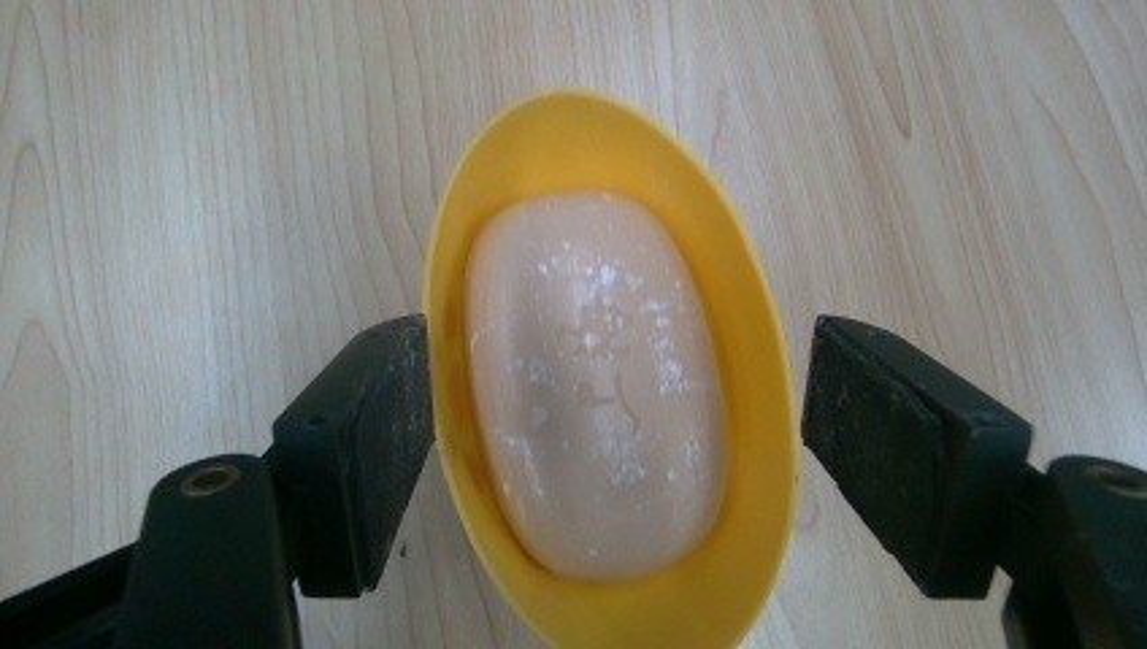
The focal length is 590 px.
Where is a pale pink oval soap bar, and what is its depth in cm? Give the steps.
Position in the image: (596, 379)
Edges: (558, 197), (633, 573)
Size in the image = √((633 − 558)² + (573 − 197)²) = 383 px
Real size ≈ 8.5 cm
Distance = focal length × real size ÷ size in the image = 590 × 8.5 ÷ 383 = 13.1 cm
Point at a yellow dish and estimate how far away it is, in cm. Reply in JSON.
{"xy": [566, 141], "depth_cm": 13.9}
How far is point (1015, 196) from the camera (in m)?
0.188
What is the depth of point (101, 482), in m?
0.172
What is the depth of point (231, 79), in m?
0.194
